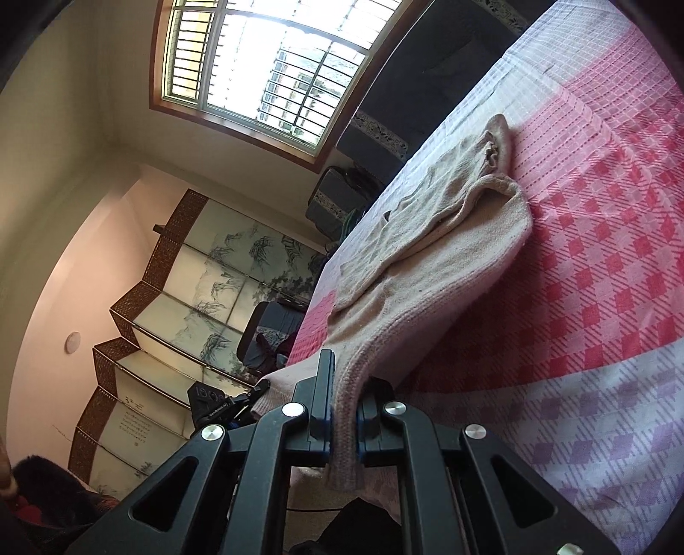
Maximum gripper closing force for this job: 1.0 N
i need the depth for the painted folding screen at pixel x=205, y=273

~2.14 m

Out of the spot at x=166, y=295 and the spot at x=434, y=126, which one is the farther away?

The spot at x=166, y=295

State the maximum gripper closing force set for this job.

1.0 N

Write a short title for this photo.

Gripper holding a beige towel

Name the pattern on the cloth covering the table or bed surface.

checked

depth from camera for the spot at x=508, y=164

~0.22 m

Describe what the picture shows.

A black gripper holds the edge of a beige cloth lying on a red, pink and white checked surface, in a room with a barred window and a painted folding screen.

